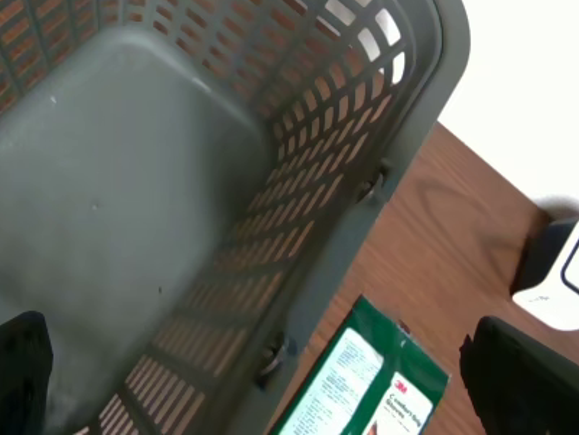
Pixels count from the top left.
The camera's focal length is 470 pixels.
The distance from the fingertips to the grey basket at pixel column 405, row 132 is 181 millimetres.
